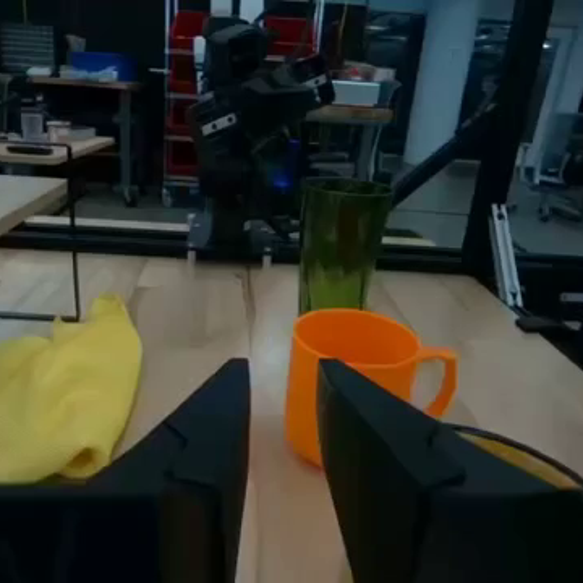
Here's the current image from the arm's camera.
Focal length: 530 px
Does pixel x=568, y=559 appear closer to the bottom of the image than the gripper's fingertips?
Yes.
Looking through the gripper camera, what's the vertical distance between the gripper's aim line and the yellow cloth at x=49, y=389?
Down 0.133 metres.
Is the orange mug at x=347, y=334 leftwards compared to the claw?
No.
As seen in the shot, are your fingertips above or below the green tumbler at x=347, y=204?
Below.
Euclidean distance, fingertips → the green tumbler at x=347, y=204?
0.395 metres.
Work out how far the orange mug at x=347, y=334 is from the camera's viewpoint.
0.394 metres.
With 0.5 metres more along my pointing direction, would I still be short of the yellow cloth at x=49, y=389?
No.
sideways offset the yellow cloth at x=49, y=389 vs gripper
Left 0.150 metres.
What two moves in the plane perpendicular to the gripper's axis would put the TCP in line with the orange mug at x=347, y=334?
Right 0.066 metres / down 0.106 metres.
